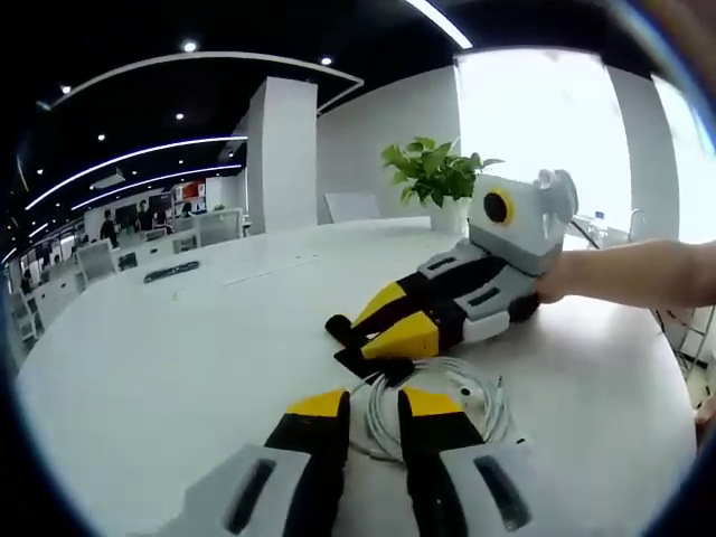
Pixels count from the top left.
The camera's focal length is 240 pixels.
Seen from the camera, the surface at <260, 263> lies at a depth of 43.0 centimetres.
Of the pair the black Velcro strap at <360, 361> and the potted plant at <431, 170>, the one farther out is the potted plant.
Between the potted plant at <431, 170> and the black Velcro strap at <360, 361>, the distance is 66.1 centimetres.
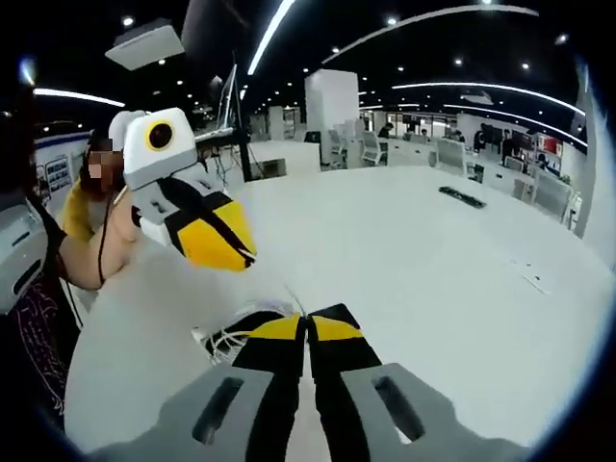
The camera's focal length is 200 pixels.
Seen from the camera, the wired earphones at <236, 339> lies at a depth of 13.4 centimetres.
Of the pair the surface at <404, 384> and the surface at <266, 288>, the one farther out is the surface at <266, 288>.
Between the surface at <346, 81> and the white table at <433, 279>, the distance is 497.4 centimetres.
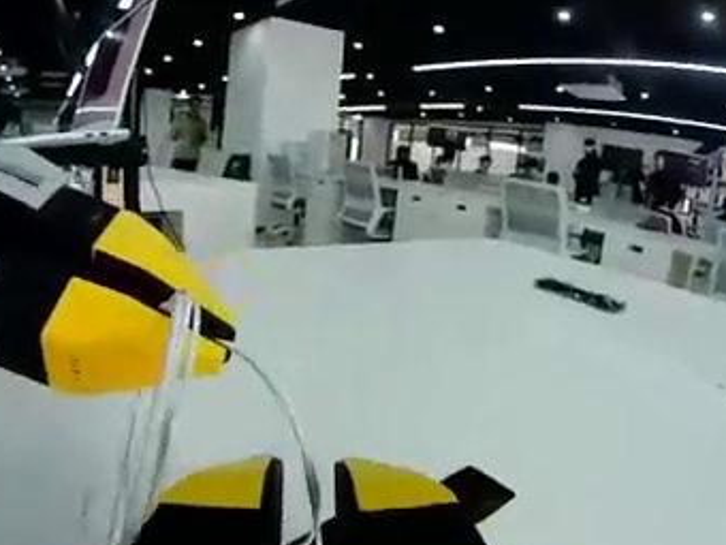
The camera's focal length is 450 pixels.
Seen from the camera, the desk at <654, 419> lies at a depth of 30.5 centimetres.
Of the pair the surface at <571, 454> and the surface at <84, 524>, the one farther out is the surface at <571, 454>.
Between the surface at <84, 524> and the desk at <654, 419>, the distance is 39.8 centimetres.
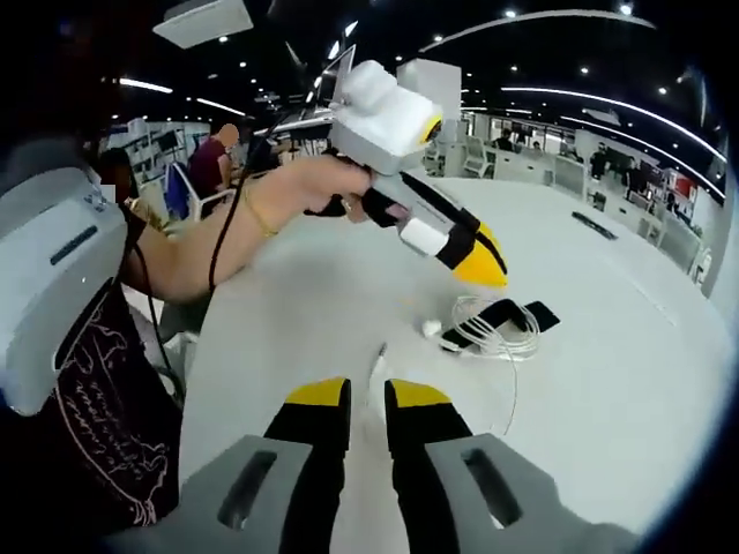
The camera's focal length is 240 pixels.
Seen from the camera, the dark flat strip at <501, 311> lies at a depth of 17.6 centimetres.
Of the pair the surface at <492, 271> and the surface at <392, 308>, the one farther out is the surface at <392, 308>.
Between the small white earbud at <432, 328> and the dark flat strip at <501, 311>, the distance is 6.0 centimetres.
